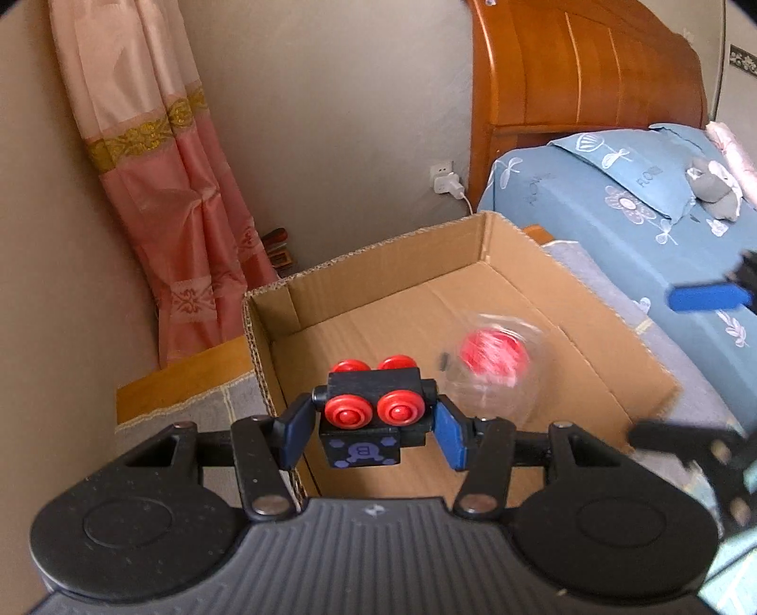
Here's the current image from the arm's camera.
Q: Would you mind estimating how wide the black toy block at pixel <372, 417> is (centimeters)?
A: 4.4 centimeters
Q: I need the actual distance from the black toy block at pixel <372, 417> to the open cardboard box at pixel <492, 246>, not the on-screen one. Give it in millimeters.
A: 275 millimeters
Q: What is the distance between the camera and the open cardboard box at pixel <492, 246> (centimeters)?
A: 35.1 centimeters
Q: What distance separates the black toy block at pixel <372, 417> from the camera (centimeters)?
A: 13.3 centimeters
